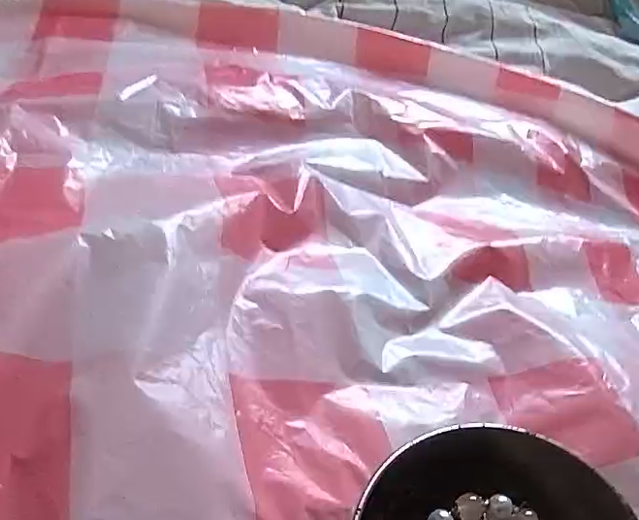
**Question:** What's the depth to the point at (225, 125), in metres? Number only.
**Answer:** 0.306

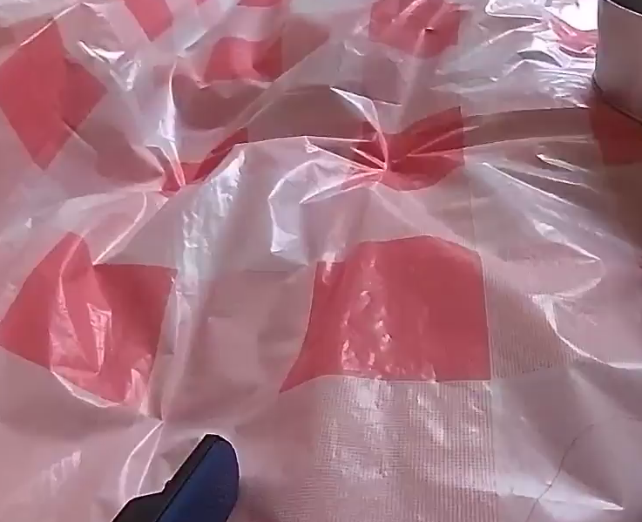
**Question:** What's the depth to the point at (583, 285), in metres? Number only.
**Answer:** 0.140

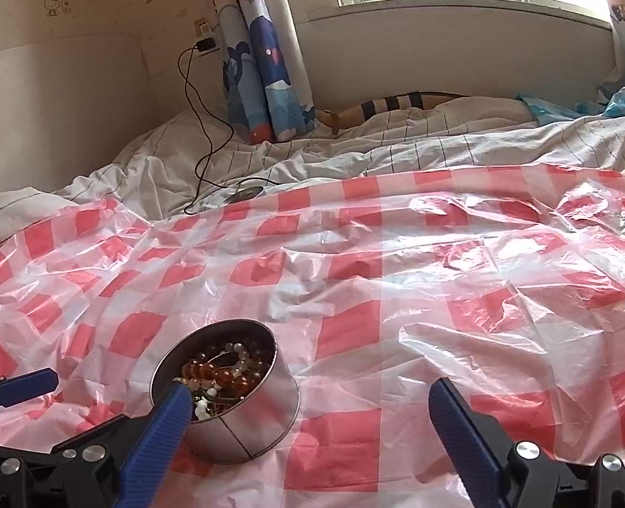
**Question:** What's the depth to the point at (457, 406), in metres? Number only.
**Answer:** 0.082

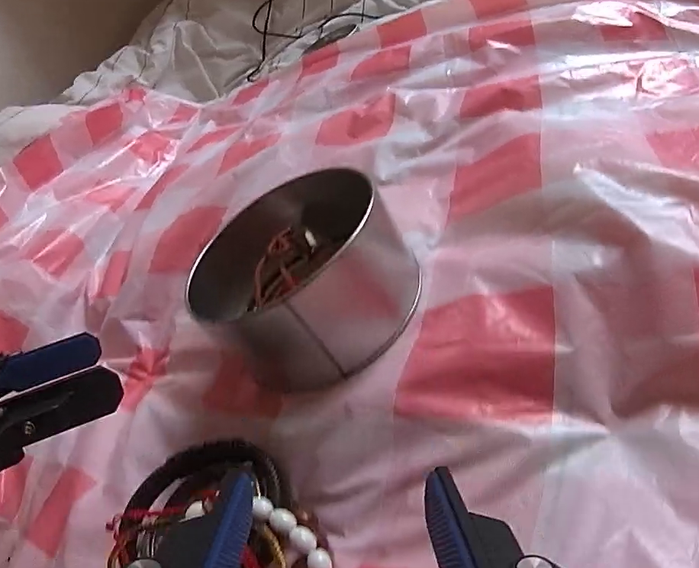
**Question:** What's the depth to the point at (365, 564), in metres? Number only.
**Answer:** 0.132

